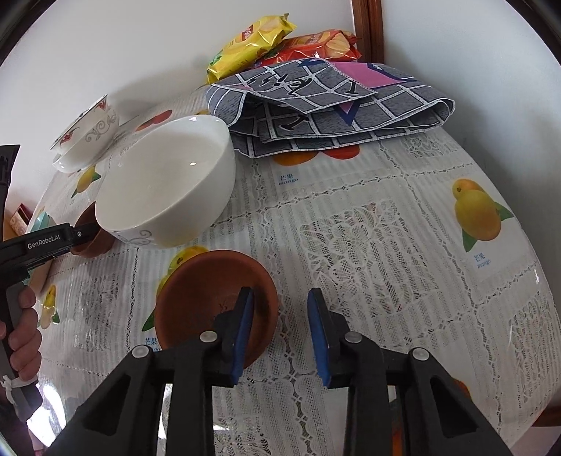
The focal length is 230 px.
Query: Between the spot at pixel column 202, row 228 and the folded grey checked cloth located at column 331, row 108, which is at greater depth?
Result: The folded grey checked cloth located at column 331, row 108 is the more distant one.
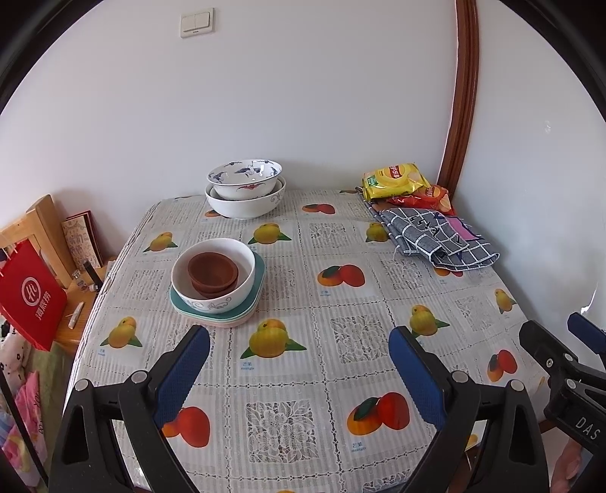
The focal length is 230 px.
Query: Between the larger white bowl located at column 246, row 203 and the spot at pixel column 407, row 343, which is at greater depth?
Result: The larger white bowl located at column 246, row 203 is the more distant one.
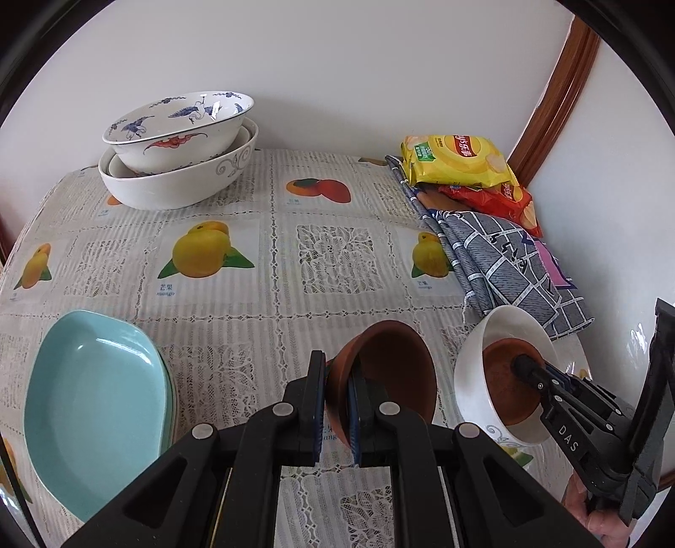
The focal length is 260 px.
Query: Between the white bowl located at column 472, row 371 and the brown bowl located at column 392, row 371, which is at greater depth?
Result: The white bowl is the more distant one.
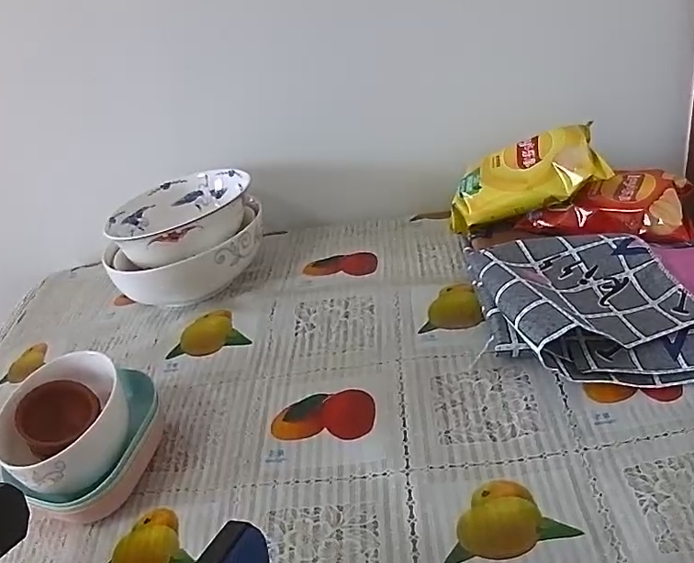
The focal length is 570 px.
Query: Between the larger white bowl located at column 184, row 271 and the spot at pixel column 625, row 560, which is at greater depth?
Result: The larger white bowl located at column 184, row 271 is the more distant one.
